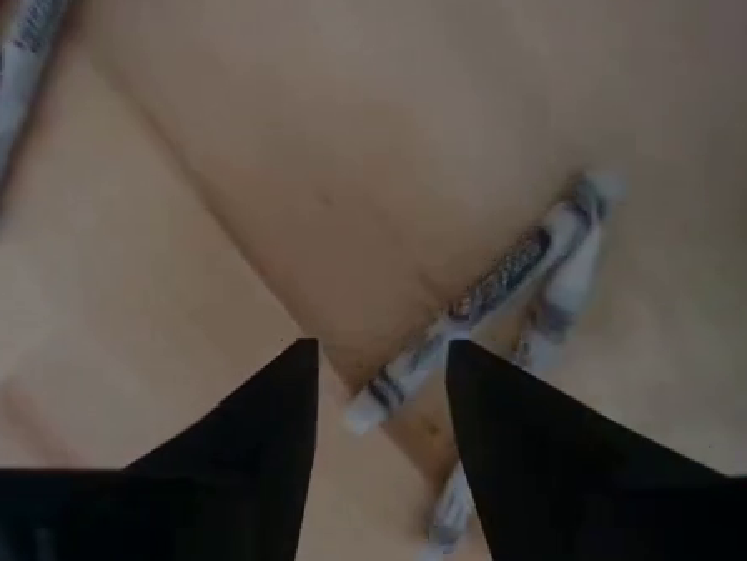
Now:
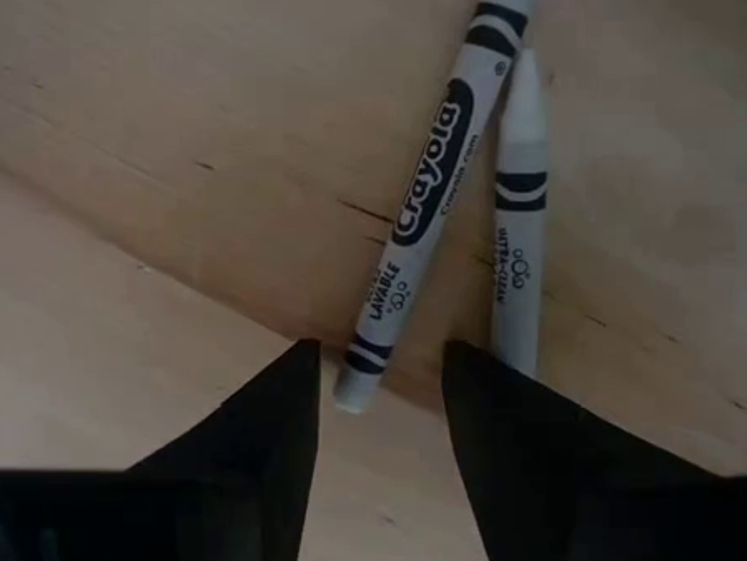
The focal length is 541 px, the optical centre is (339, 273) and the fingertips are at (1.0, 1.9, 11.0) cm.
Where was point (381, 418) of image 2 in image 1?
[374, 454]
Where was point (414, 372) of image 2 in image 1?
[413, 423]
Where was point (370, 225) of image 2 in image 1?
[430, 299]
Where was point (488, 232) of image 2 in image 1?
[514, 338]
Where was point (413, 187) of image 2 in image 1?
[482, 286]
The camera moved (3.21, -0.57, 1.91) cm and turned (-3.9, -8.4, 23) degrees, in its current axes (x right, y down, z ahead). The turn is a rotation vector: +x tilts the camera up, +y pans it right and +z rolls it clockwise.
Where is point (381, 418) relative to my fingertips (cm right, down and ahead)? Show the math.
Match in image 1: (374, 454)
Lens distortion: small
With the camera's turn undone = (374, 454) rotated by (3.9, 8.4, -23) degrees = (514, 376)
Shift in x = 514 − 381 = 133 px
Pixels from centre = 514 − 339 = 175 px
Depth = (focal length × move right − pixels from centre × move ahead) / shift = (541 × 3.21 − 175 × 1.91) / 133 = (1736.61 − 334.25) / 133 = 1402.36 / 133 = 10.5 cm
Right of the camera = (x − centre x) × depth / focal length = (381 − 339) × 10.5 / 541 = 0.8 cm
Down from the camera = (y − centre y) × depth / focal length = (418 − 273) × 10.5 / 541 = 2.8 cm
Offset = (right, down, depth) − fingertips = (0.8, 2.8, 10.5) − (1.0, 1.9, 11.0) = (-0.2, 0.9, -0.5) cm
Between the fingers? yes
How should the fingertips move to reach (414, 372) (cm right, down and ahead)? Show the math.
Match in image 1: (413, 423)
Lens distortion: small
With the camera's turn undone = (413, 423) rotated by (3.9, 8.4, -23) degrees = (540, 332)
Shift in x = 540 − 414 = 126 px
Pixels from centre = 540 − 339 = 201 px
Depth = (focal length × move right − pixels from centre × move ahead) / shift = (541 × 3.21 − 201 × 1.91) / 126 = (1736.61 − 383.91) / 126 = 1352.7 / 126 = 10.7 cm
Right of the camera = (x − centre x) × depth / focal length = (414 − 339) × 10.7 / 541 = 1.5 cm
Down from the camera = (y − centre y) × depth / focal length = (372 − 273) × 10.7 / 541 = 2.0 cm
Offset = (right, down, depth) − fingertips = (1.5, 2.0, 10.7) − (1.0, 1.9, 11.0) = (0.5, 0.1, -0.3) cm
Between the fingers? yes
